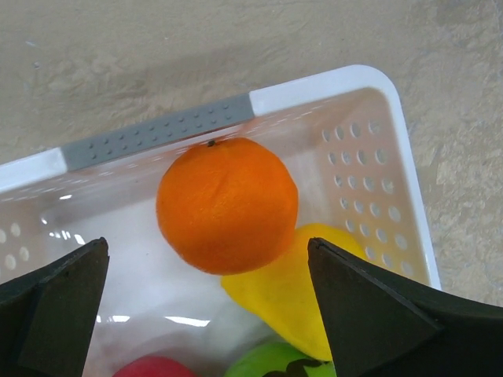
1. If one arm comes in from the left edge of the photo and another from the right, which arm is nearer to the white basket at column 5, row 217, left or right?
left
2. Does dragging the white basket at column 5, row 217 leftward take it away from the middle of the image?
yes
